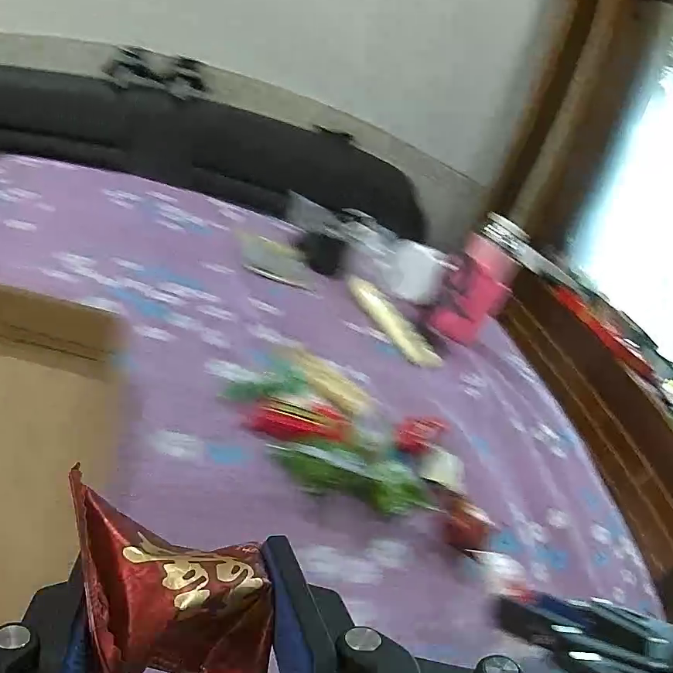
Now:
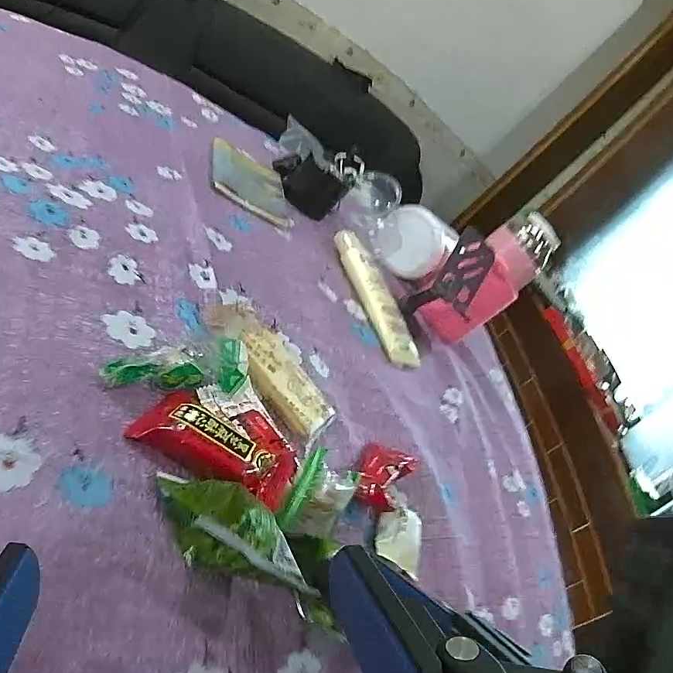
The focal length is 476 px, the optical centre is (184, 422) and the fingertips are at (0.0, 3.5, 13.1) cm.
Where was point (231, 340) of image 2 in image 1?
[295, 368]
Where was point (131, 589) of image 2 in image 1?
[269, 504]
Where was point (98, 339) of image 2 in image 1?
[210, 378]
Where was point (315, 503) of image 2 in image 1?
[372, 451]
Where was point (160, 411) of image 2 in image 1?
[261, 412]
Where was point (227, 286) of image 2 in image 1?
[282, 336]
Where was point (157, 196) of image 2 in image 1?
[215, 285]
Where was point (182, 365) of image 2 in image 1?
[267, 386]
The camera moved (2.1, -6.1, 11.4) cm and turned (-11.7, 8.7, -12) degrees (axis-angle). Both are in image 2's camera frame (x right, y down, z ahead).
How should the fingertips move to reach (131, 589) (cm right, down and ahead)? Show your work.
In image 1: (269, 504)
Lens distortion: small
With the camera's turn undone = (269, 504) rotated by (11.7, -8.7, 12) degrees = (187, 414)
Disparity in y = 414 - 589 = -175 px
Pixels from centre = 414 - 422 = -8 px
Depth = (focal length · move down - pixels from centre · move ahead) / disparity = (476 · (-6.1) - (-8) · 11.4) / (-175) = (-2903.6 - (-91.2)) / (-175) = -2812.4 / (-175) = 16.1 cm
Right of the camera ≈ -1.9 cm
Down from the camera ≈ 5.9 cm
Offset = (right, down, depth) - fingertips = (-1.9, 5.9, 16.1) - (0.0, 3.5, 13.1) = (-1.9, 2.4, 3.0) cm
Would the fingertips close on that exact spot? no
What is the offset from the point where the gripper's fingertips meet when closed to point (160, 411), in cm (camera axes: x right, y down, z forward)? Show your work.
In image 1: (261, 412)
Lens distortion: small
With the camera's turn undone = (261, 412) rotated by (11.7, -8.7, 12) degrees = (200, 323)
Disparity in y = 323 - 411 = -88 px
Pixels from centre = 323 - 422 = -99 px
Depth = (focal length · move down - pixels from centre · move ahead) / disparity = (476 · (-6.1) - (-99) · 11.4) / (-88) = (-2903.6 - (-1128.6)) / (-88) = -1775 / (-88) = 20.2 cm
Right of the camera = (x - centre x) · depth / focal length = (160 - 184) · 20.2 / 476 = -1.0 cm
Down from the camera = (y - centre y) · depth / focal length = (411 - 422) · 20.2 / 476 = -0.5 cm
Offset = (right, down, depth) - fingertips = (-1.0, -0.5, 20.2) - (0.0, 3.5, 13.1) = (-1.0, -4.0, 7.1) cm
Would the fingertips close on that exact spot? no
